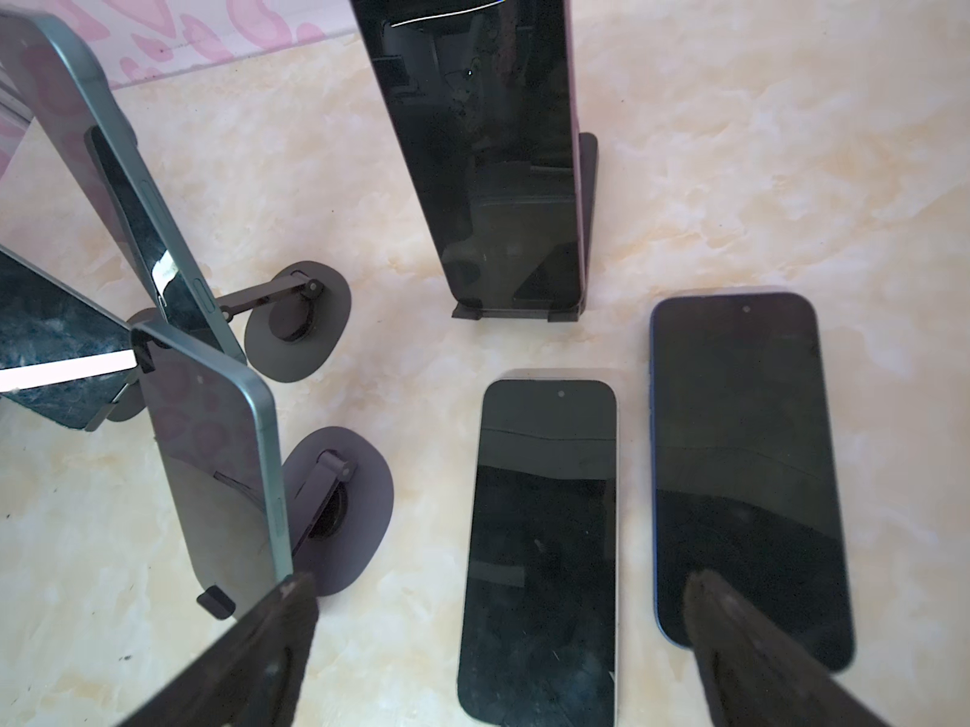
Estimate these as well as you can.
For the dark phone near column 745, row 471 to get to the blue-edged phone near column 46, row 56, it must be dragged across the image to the left.
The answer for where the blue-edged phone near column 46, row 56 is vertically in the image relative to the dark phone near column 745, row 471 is up.
